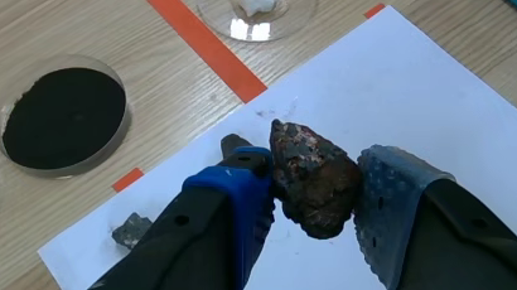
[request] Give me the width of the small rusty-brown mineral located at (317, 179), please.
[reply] 0.027m
